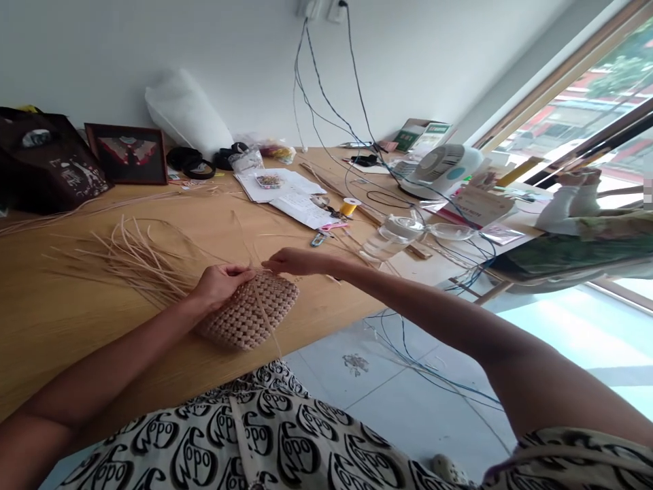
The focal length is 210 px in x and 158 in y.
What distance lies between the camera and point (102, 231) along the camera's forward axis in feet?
1.188

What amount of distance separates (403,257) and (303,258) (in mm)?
477

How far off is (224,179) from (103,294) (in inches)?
27.52

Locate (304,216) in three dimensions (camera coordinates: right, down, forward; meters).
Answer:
(-0.068, -0.121, 0.705)

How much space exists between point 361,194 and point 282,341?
85.4 cm

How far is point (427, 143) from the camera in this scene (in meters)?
2.080

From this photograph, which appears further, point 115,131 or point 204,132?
point 204,132

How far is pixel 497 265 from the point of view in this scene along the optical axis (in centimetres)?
150.4

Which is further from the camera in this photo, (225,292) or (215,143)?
(215,143)

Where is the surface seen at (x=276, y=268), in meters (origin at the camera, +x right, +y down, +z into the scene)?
(-0.082, 0.053, 0.357)

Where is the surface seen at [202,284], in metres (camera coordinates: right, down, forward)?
(-0.168, 0.075, 0.263)

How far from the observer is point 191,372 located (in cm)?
26.4

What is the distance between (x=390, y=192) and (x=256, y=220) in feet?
2.417

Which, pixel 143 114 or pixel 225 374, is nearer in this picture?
pixel 225 374

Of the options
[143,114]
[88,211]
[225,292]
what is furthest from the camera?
[143,114]

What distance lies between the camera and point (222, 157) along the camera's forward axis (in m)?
0.860

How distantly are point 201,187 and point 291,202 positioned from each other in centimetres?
33.6

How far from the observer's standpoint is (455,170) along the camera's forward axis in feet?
3.594

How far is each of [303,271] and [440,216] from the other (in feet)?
3.019

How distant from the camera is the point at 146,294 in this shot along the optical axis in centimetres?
31.9

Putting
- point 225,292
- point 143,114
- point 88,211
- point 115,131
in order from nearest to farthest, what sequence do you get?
point 225,292, point 88,211, point 115,131, point 143,114

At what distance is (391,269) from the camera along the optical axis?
0.662 meters

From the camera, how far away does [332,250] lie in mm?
632
